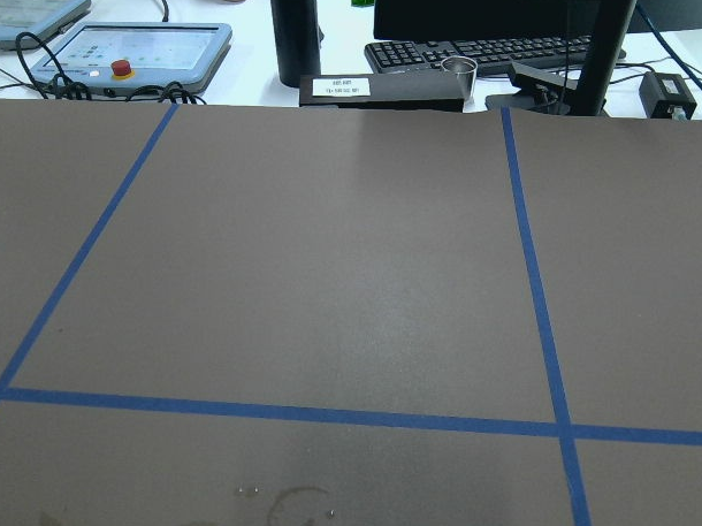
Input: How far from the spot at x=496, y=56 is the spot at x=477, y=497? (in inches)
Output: approx. 30.0 inches
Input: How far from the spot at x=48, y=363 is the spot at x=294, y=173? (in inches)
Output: approx. 11.1 inches
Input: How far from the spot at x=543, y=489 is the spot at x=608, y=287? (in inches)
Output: approx. 7.4 inches
